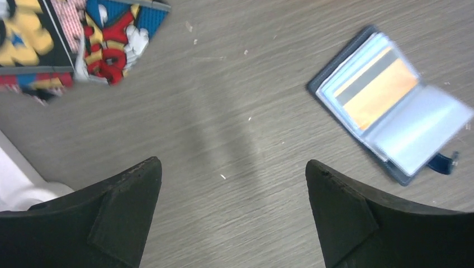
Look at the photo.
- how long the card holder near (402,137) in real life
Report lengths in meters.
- 0.183 m.
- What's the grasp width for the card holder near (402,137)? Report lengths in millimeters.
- 102 mm.
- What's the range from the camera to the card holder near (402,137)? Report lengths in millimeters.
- 252 mm.
